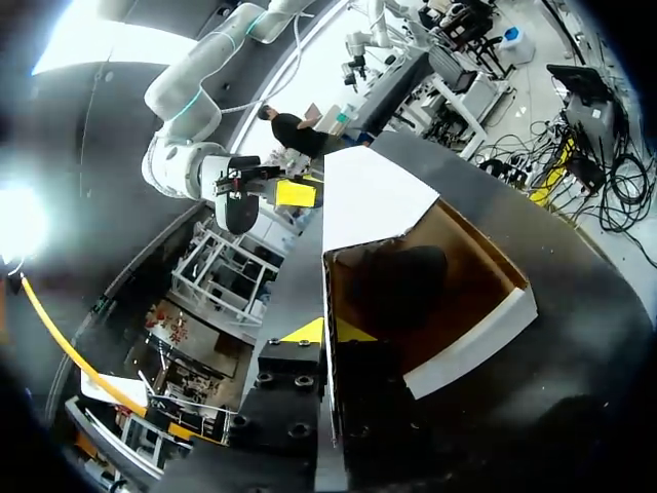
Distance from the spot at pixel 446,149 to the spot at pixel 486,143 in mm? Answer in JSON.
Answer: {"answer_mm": 1467}
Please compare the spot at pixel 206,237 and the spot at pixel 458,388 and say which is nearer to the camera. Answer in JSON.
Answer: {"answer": "spot at pixel 458,388"}
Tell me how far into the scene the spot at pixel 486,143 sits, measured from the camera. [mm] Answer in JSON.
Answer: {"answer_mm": 1160}
